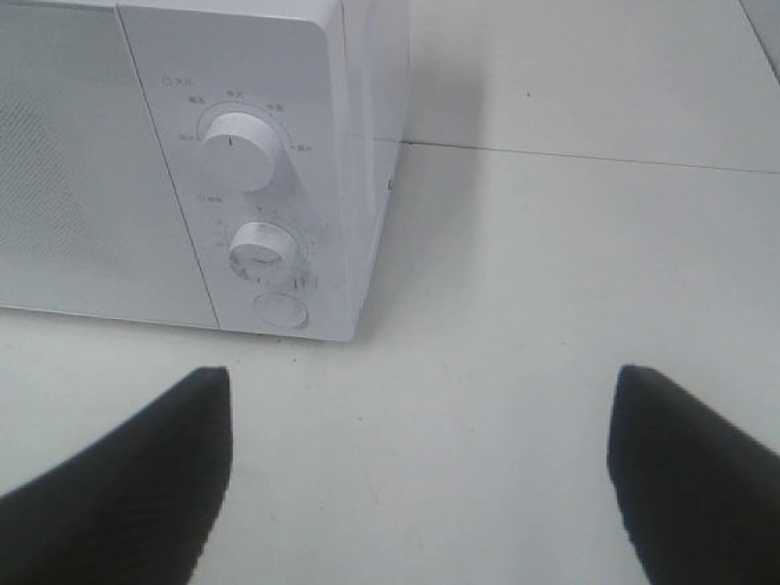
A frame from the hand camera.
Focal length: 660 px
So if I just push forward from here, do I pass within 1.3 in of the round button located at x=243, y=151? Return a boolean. false
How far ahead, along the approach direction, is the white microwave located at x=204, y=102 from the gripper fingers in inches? 8.8 in
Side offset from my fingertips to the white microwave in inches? left: 4.0 in
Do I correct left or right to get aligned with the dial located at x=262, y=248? left
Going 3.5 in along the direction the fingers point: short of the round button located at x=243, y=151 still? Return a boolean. true
